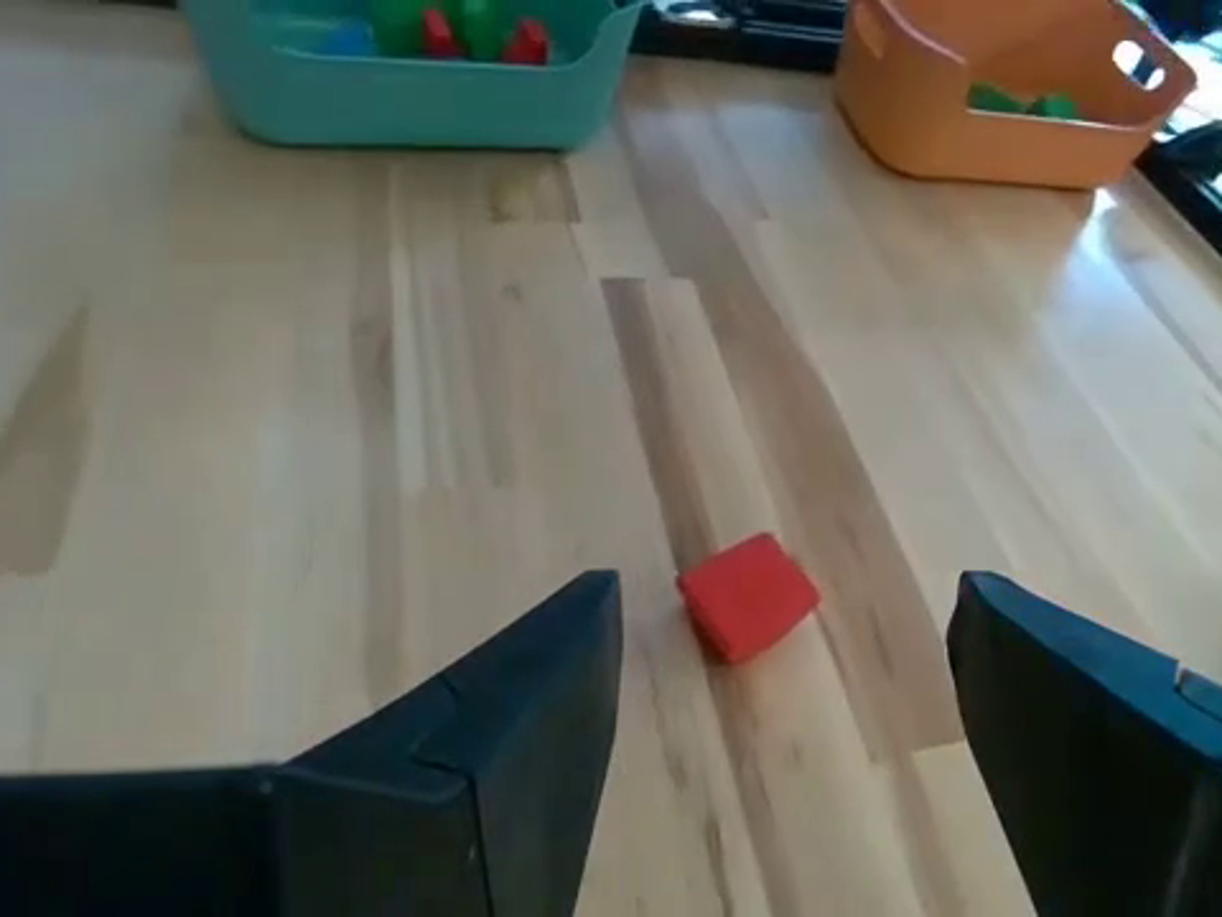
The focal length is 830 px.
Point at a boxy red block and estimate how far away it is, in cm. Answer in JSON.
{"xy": [747, 599], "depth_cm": 25.8}
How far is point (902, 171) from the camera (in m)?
0.49
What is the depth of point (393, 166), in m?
0.39
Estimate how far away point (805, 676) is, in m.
0.27
